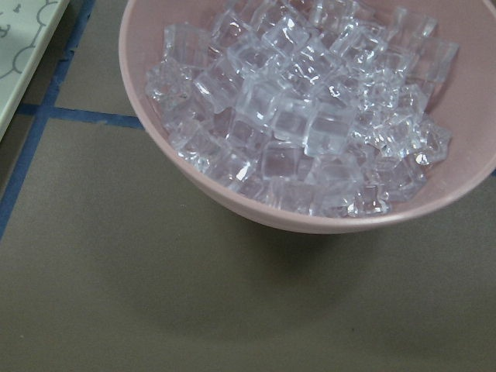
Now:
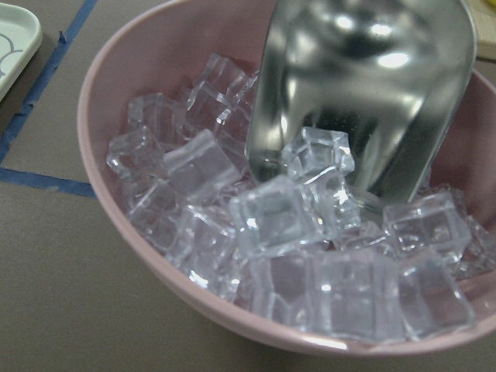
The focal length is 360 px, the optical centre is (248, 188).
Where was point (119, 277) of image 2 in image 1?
[167, 191]
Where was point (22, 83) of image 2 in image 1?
[61, 32]
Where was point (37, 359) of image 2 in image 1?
[109, 255]
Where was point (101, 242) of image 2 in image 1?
[148, 164]
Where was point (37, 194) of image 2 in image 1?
[89, 128]
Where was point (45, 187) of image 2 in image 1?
[95, 121]
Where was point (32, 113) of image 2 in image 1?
[73, 58]
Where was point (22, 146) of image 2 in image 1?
[70, 88]
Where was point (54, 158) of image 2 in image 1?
[99, 96]
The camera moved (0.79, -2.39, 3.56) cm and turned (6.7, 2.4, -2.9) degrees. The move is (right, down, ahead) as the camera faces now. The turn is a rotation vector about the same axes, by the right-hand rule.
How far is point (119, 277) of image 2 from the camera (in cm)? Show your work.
In image 1: (167, 191)
Lens distortion: small
With the camera's turn undone = (167, 191) rotated by (-6.7, -2.4, 2.9) degrees = (149, 229)
Shift in y = 229 - 277 = -48 px
Pixels from centre = 229 - 188 = 41 px
Depth = (focal length × move down - pixels from centre × move ahead) / shift = (360 × (-2.39) - 41 × 3.56) / (-48) = (-860.4 - 145.96) / (-48) = -1006.36 / (-48) = 21.0 cm
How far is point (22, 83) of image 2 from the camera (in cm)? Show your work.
In image 1: (61, 32)
Lens distortion: small
With the camera's turn undone = (61, 32) rotated by (-6.7, -2.4, 2.9) degrees = (57, 68)
Shift in x = 57 - 22 = 35 px
Pixels from centre = 57 - 248 = -191 px
Depth = (focal length × move right - pixels from centre × move ahead) / shift = (360 × 0.79 - (-191) × 3.56) / 35 = (284.4 - (-679.96)) / 35 = 964.36 / 35 = 27.6 cm
